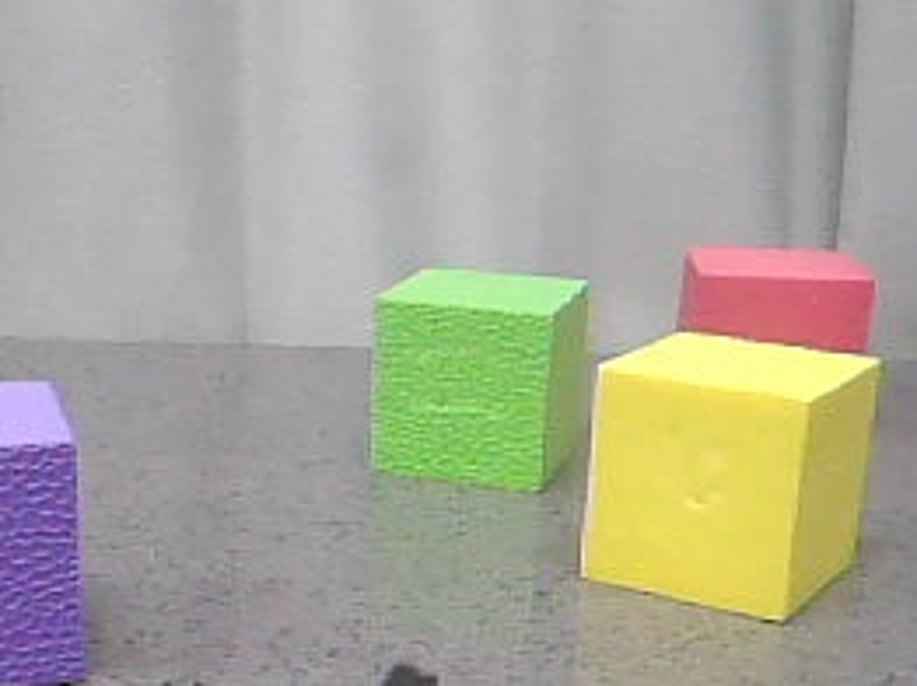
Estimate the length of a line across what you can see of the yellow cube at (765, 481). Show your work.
Real size ≈ 8.3 cm
Opposite edges: (588, 458), (866, 494)
Size in pixels = √((866 - 588)² + (494 - 458)²) = 280 px
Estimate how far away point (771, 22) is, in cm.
72.7
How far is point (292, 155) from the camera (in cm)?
73.9
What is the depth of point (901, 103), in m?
0.724
